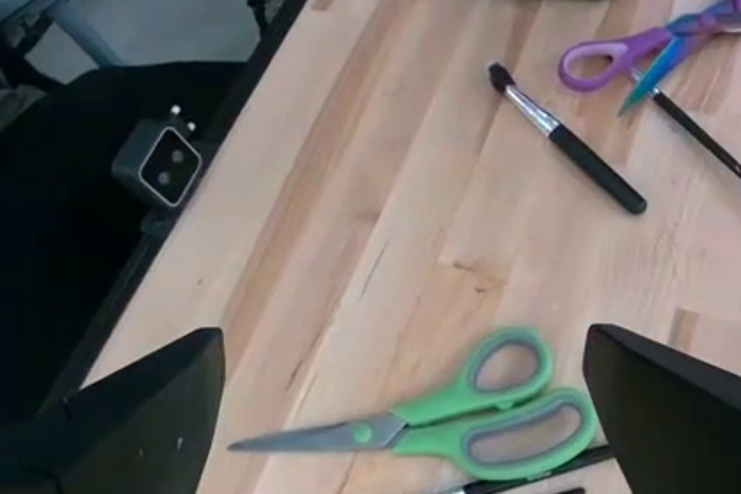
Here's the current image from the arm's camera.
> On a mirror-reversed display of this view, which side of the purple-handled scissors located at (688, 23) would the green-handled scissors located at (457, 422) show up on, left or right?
right
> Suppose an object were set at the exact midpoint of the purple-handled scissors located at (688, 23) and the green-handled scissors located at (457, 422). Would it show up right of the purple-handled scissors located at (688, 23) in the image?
no
